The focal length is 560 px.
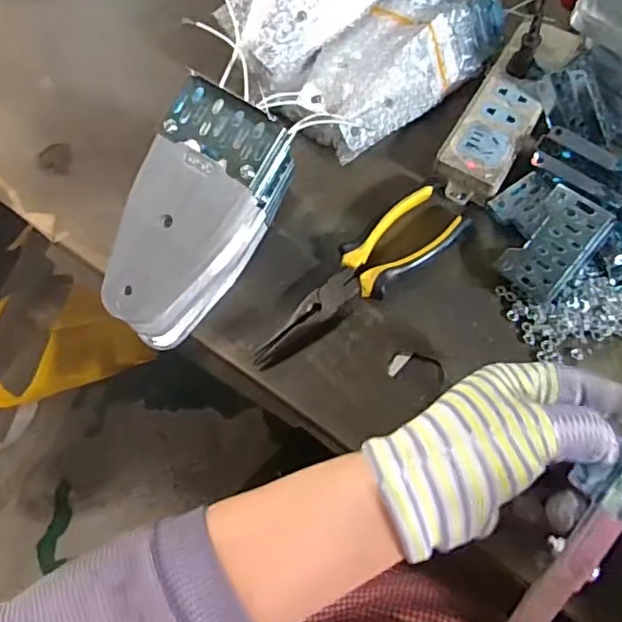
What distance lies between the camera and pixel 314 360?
397mm

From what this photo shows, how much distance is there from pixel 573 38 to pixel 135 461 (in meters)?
1.033

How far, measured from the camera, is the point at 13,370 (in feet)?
3.040

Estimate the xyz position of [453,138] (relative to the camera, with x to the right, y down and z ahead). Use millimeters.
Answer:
(112, -136, 422)

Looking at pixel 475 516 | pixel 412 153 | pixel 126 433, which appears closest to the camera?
pixel 475 516

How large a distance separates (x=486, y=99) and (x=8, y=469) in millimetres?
1122

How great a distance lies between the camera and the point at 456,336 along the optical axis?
1.315 feet

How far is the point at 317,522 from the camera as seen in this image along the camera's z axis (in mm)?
287

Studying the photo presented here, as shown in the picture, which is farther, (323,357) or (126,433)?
(126,433)

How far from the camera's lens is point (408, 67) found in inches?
16.88

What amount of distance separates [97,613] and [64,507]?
95.4cm

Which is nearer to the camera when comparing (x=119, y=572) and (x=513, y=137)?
(x=119, y=572)

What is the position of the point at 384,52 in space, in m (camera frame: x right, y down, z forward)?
(0.058, -0.205, 0.422)

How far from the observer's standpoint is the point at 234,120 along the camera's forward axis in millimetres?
342

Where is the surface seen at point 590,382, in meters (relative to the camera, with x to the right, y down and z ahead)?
(0.152, 0.038, 0.302)

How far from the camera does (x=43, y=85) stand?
482 mm

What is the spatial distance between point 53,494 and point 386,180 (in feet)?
3.235

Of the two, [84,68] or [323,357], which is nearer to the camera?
[323,357]

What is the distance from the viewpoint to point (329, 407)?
1.271 ft

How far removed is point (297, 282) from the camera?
0.415m

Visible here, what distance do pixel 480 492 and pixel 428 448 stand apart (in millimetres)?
29

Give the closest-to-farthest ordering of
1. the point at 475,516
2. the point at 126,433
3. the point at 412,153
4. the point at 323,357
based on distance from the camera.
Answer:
1. the point at 475,516
2. the point at 323,357
3. the point at 412,153
4. the point at 126,433

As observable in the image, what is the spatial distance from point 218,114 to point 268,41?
120 mm
